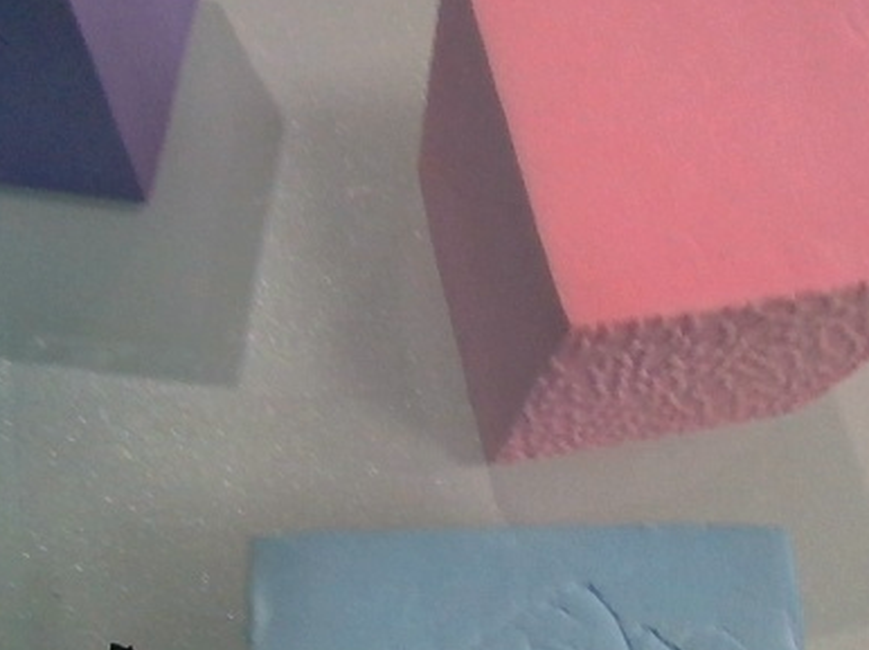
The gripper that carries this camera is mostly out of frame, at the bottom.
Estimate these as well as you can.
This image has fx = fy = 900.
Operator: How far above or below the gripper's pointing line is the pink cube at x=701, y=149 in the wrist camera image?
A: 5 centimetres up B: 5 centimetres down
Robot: A
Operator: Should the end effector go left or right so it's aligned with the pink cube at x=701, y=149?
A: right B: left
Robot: A
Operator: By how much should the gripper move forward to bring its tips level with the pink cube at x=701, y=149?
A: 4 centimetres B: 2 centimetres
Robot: A
